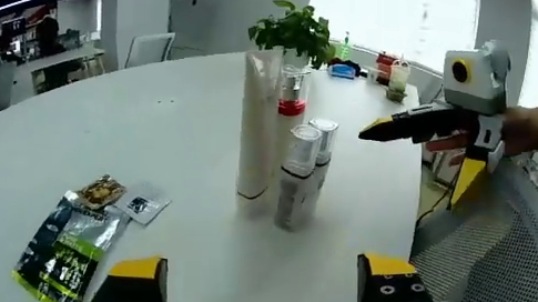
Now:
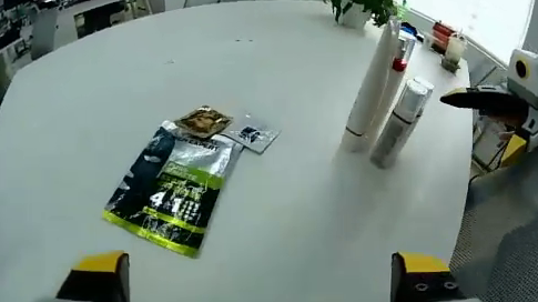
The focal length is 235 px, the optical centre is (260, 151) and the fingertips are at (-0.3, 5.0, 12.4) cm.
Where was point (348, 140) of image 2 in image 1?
[244, 204]
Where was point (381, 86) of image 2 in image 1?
[265, 139]
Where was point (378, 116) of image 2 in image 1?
[273, 172]
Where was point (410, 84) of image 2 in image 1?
[300, 130]
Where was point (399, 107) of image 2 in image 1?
[289, 159]
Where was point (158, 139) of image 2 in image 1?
[60, 209]
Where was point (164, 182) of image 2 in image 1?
[57, 251]
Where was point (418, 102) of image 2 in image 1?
[312, 150]
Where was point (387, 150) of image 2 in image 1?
[288, 211]
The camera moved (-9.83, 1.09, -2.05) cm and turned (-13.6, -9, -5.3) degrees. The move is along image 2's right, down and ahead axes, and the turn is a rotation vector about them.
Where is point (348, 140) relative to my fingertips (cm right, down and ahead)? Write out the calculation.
Same point in image 1: (244, 204)
Lens distortion: too large to triangulate
Depth ~ 29.7 cm
Right of the camera ~ 11.8 cm
Down from the camera ~ -1.4 cm
Offset = (right, down, depth) - fingertips = (11.8, -1.4, 29.7) - (-0.3, 5.0, 12.4) = (12.1, -6.4, 17.3) cm
Between the fingers? no
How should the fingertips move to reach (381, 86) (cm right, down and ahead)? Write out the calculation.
Same point in image 1: (265, 139)
Lens distortion: too large to triangulate
Depth ~ 23.2 cm
Right of the camera ~ 13.6 cm
Down from the camera ~ -7.3 cm
Offset = (right, down, depth) - fingertips = (13.6, -7.3, 23.2) - (-0.3, 5.0, 12.4) = (13.9, -12.3, 10.8) cm
Between the fingers? no
